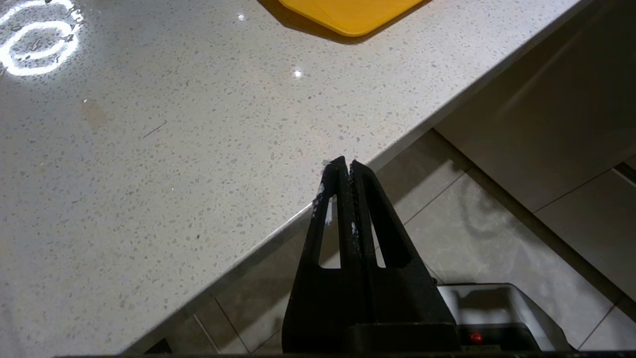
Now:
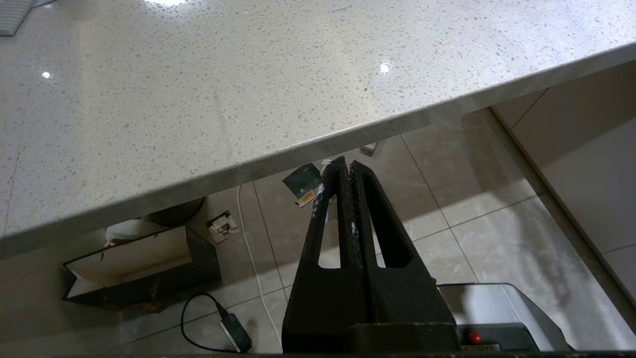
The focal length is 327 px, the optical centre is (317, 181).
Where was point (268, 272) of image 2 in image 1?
[229, 344]
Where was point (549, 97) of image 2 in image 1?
hidden
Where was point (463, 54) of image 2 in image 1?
[304, 149]
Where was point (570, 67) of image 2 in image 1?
[422, 126]
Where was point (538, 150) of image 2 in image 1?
[452, 133]
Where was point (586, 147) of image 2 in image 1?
[490, 123]
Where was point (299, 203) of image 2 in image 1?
hidden
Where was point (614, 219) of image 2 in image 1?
[533, 182]
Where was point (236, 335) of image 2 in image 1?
out of view
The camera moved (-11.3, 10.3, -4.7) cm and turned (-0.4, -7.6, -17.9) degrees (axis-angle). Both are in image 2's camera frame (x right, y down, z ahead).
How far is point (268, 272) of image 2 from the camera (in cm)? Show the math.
Same point in image 1: (229, 344)
Lens distortion: small
Corrected for the turn = (229, 344) rotated by (0.4, 7.6, 17.9) degrees = (230, 309)
Shift in x = 230 - 268 = -38 px
Pixels from centre = 230 - 317 = -87 px
Depth = (focal length * move right - pixels from centre * move ahead) / shift = (327 * (-11.3) - (-87) * (-4.7)) / (-38) = (-3695.1 - 408.9) / (-38) = -4104 / (-38) = 108.0 cm
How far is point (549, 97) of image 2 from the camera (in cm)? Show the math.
Same point in image 1: hidden, so can't triangulate
Depth ≈ 98.4 cm
